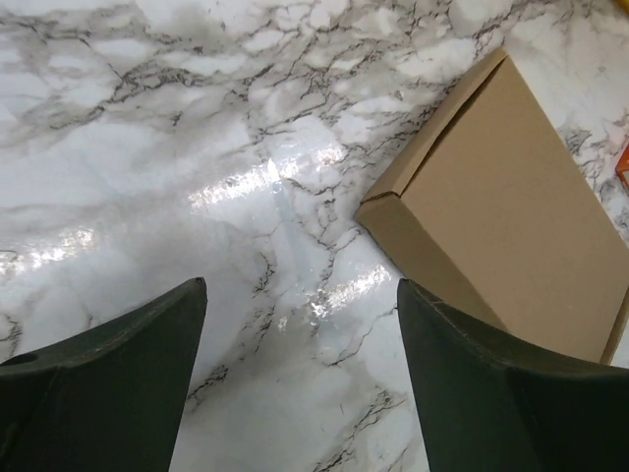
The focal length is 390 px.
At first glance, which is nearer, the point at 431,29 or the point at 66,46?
the point at 66,46

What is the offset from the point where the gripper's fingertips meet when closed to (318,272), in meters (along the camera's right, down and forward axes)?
(0.007, -0.002, 0.052)

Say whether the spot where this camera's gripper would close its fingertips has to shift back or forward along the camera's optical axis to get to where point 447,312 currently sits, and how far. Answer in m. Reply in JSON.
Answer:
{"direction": "back", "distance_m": 0.042}

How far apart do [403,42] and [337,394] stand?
21.1 cm

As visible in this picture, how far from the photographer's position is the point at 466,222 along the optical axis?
20.5 centimetres

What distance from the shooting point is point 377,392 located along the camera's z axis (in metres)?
0.213

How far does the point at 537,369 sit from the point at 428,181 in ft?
0.465

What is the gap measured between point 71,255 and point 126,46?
0.304 ft

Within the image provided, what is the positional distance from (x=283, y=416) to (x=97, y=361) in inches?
5.13

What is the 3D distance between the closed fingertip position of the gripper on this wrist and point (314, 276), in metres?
0.051

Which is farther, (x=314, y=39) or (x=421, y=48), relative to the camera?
(x=421, y=48)

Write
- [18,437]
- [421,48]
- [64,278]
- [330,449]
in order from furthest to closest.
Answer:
[421,48], [330,449], [64,278], [18,437]

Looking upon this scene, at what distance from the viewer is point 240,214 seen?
0.184m

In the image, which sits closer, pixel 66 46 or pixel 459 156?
pixel 66 46

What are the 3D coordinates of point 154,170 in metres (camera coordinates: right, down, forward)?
(-0.071, -0.031, 0.168)

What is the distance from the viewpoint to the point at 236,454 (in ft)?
0.578

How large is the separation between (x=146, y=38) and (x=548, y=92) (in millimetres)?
294

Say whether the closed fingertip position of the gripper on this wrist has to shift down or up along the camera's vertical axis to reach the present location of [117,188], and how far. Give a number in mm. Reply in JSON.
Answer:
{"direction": "up", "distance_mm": 41}

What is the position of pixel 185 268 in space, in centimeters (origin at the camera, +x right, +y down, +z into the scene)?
(-5.9, 1.3, 17.1)

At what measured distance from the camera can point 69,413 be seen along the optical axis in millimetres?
67

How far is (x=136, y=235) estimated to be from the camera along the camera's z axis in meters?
0.163

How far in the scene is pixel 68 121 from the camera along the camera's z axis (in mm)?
154

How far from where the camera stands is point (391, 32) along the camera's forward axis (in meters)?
0.234

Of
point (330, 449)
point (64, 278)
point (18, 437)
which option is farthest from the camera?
point (330, 449)

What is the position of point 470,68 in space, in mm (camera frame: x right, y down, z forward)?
(105, -119, 263)

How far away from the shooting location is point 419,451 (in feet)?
0.732

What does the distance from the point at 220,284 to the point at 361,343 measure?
8.4 centimetres
